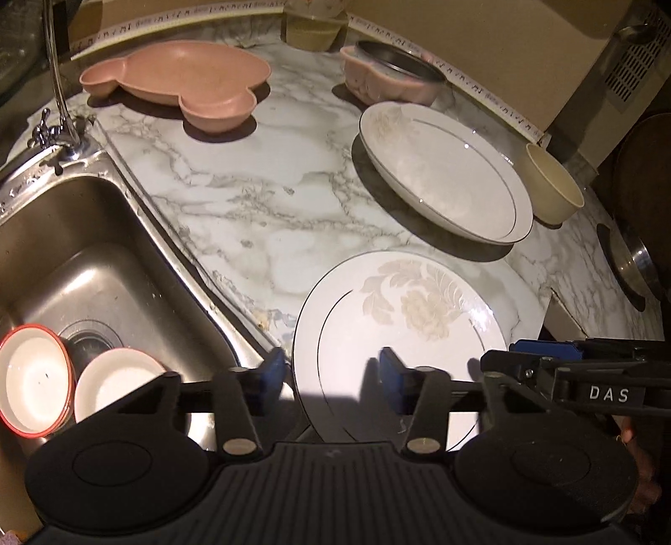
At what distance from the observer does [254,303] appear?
19.2 cm

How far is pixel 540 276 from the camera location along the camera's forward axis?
28.7 centimetres

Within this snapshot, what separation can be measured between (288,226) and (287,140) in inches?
4.20

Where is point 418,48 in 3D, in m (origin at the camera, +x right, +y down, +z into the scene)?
(0.137, -0.370, 0.395)

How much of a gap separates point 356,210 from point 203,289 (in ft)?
0.440

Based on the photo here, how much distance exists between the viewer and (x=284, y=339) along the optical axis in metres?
0.186

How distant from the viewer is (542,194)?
309mm

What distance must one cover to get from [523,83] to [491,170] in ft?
0.567

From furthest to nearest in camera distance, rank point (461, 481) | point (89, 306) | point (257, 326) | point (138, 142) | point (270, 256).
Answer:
point (89, 306)
point (138, 142)
point (270, 256)
point (257, 326)
point (461, 481)

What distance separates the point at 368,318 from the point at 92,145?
1.068 feet

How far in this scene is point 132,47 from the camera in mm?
273

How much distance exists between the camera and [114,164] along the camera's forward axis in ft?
0.756

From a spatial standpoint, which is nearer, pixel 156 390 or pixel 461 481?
pixel 461 481

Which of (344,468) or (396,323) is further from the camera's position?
(396,323)

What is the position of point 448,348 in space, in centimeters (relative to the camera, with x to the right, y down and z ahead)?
(7.9, 4.8, 20.5)

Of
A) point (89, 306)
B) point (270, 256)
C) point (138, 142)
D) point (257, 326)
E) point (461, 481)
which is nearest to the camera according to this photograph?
point (461, 481)

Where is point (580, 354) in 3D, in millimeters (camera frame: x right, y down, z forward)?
(166, 51, 160)

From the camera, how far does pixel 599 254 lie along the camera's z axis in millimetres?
380

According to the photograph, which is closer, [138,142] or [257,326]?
[257,326]

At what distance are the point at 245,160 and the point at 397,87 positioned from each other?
18.0 cm

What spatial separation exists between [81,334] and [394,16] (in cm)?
63.4

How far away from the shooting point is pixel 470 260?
0.263m

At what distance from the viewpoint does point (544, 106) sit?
324 millimetres
